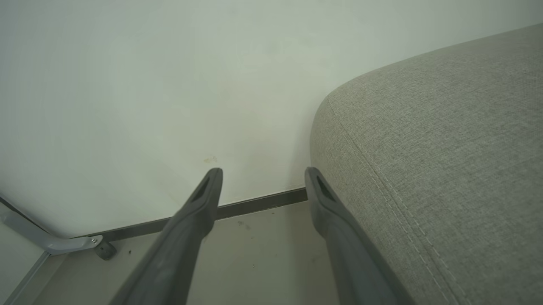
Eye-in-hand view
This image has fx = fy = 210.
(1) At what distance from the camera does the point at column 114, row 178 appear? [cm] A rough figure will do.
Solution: Approximately 54 centimeters.
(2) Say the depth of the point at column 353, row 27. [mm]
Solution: 341 millimeters.
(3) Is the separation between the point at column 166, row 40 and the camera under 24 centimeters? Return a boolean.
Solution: false
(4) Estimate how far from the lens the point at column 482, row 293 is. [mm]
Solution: The point at column 482, row 293 sits about 95 millimeters away.
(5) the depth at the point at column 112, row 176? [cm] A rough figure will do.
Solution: Estimated at 54 centimeters.
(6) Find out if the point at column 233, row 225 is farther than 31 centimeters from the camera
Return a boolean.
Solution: true
